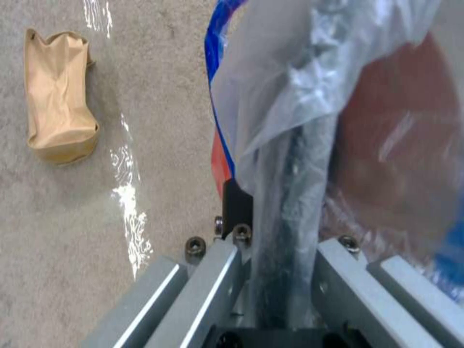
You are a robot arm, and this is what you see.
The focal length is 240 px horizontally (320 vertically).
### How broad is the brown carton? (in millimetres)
86

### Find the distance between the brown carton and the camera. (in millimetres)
342

